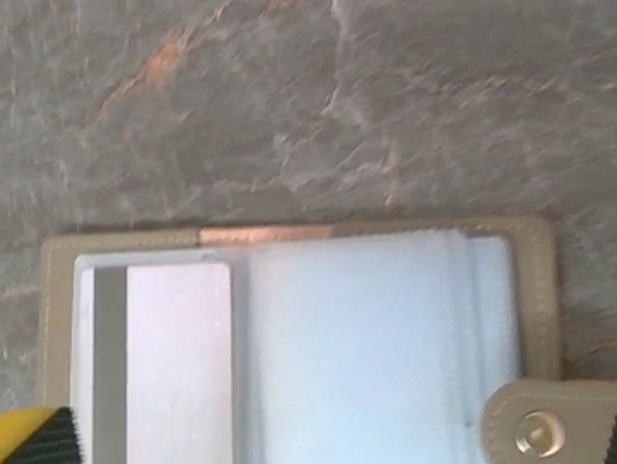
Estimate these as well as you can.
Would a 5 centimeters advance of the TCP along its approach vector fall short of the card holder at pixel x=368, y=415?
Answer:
Yes
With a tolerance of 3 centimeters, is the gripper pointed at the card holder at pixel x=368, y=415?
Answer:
No
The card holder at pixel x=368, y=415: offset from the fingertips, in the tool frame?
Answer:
Right: 0.7 centimeters, down: 5.6 centimeters and forward: 6.1 centimeters
